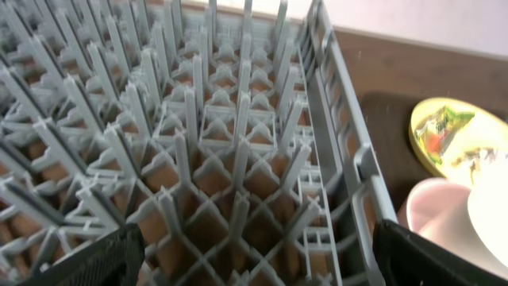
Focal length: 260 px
Prompt: Do I correct left or right to get aligned with the plate at (457, 133)? Use a full sentence.
Response: The lateral correction needed for the plate at (457, 133) is to the right.

Prompt: How far should I advance the hand so its fingertips are level with the plate at (457, 133)? Use a full sentence.
Response: The along-axis distance from the fingertips to the plate at (457, 133) works out to 27.9 cm.

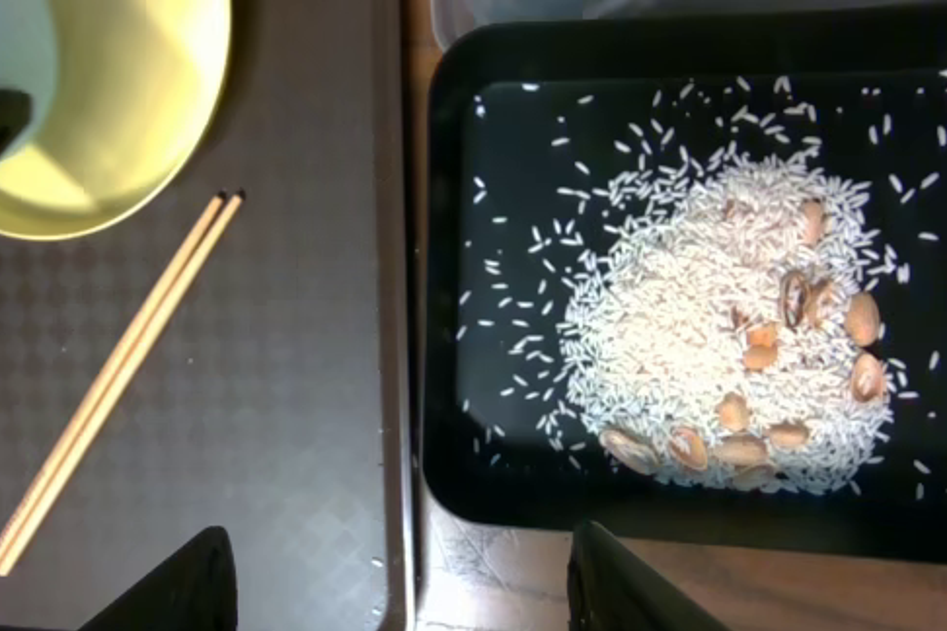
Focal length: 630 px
Prompt: Do I correct left or right to get aligned with the brown tray at (250, 445)? Use a full sentence.
Response: The lateral correction needed for the brown tray at (250, 445) is to the left.

Prompt: How far should I advance the hand so its fingertips are level with the brown tray at (250, 445)? Use a full sentence.
Response: The along-axis distance from the fingertips to the brown tray at (250, 445) works out to 18.5 cm.

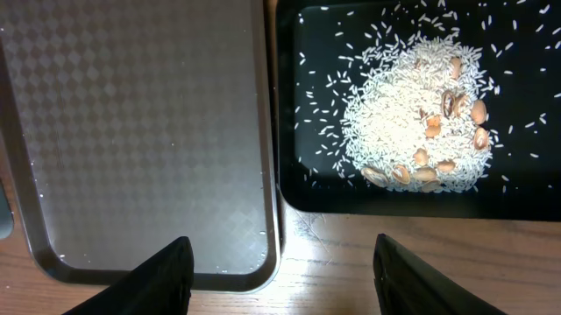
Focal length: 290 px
Prompt: Do I correct left or right to get aligned with the brown tray at (137, 148)? Use a full sentence.
Response: The lateral correction needed for the brown tray at (137, 148) is to the left.

Prompt: How far should I advance the hand so its fingertips are level with the black tray at (524, 100)? Use a full sentence.
Response: The along-axis distance from the fingertips to the black tray at (524, 100) works out to 16.5 cm.

